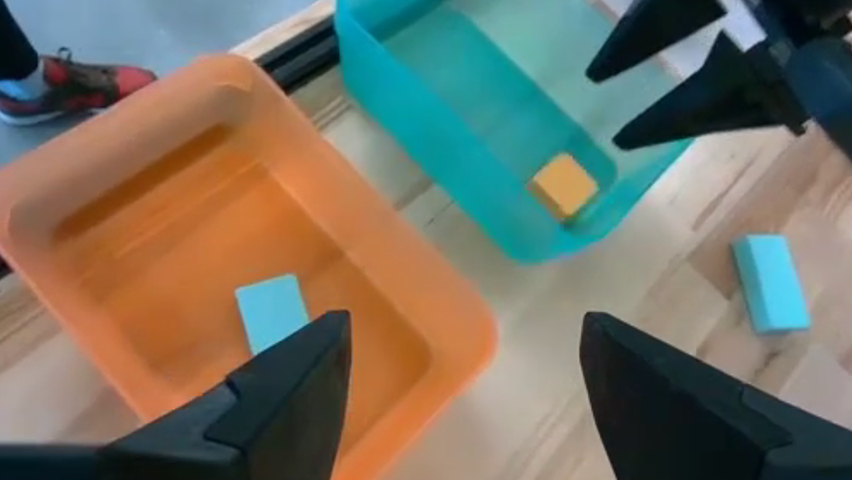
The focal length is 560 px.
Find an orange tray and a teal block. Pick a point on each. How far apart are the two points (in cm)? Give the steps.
Orange tray: pixel (191, 198), depth ≈ 29.1 cm
Teal block: pixel (777, 312), depth ≈ 33.5 cm
Gap across the image ≈ 34.3 cm
Depth gap = 33.5 - 29.1 = 4.4 cm
Straight-line distance = √(gap across the image² + depth gap²) = √(34.3² + 4.4²) = 34.6 cm
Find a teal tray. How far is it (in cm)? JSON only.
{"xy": [474, 33], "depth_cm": 37.5}
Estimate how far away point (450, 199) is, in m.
0.326
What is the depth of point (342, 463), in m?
0.260
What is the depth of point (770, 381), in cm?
33.2
